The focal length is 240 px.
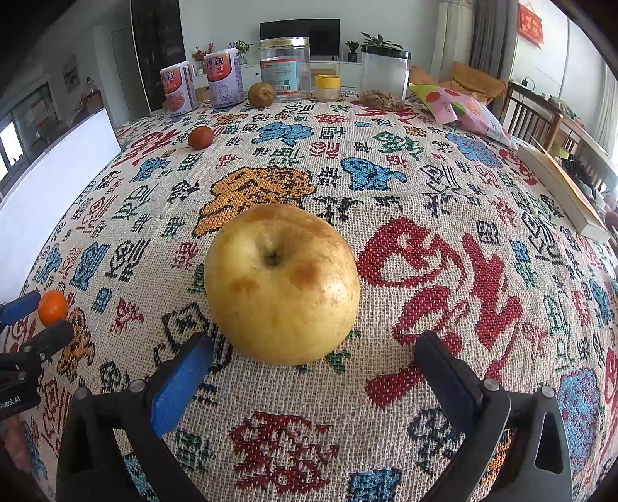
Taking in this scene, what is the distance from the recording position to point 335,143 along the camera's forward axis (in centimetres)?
23.2

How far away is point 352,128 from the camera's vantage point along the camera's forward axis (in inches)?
10.28

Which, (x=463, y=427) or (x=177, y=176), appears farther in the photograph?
(x=177, y=176)

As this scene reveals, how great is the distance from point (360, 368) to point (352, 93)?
501mm

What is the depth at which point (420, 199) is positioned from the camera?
0.159 metres

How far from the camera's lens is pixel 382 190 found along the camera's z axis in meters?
0.183

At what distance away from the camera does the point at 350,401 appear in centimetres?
9.4

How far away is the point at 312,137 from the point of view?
0.244m

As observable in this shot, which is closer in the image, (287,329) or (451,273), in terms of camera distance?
(287,329)

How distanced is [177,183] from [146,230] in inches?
2.67

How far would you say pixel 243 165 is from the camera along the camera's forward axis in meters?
0.207

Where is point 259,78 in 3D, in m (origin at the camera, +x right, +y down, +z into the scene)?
(-0.592, -2.098, 2.005)

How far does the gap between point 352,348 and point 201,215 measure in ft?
0.464

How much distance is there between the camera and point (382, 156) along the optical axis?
0.214 metres

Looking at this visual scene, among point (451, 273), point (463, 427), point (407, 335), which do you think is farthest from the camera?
point (451, 273)

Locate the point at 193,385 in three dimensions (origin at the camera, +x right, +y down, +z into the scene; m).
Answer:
(-0.049, 0.049, 0.080)

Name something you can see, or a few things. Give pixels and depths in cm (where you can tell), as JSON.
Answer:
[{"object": "yellow apple", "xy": [281, 284], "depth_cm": 7.5}, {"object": "book", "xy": [560, 194]}, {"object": "snack bag", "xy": [464, 107], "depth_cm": 26.4}]

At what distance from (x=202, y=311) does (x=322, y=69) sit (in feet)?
8.796
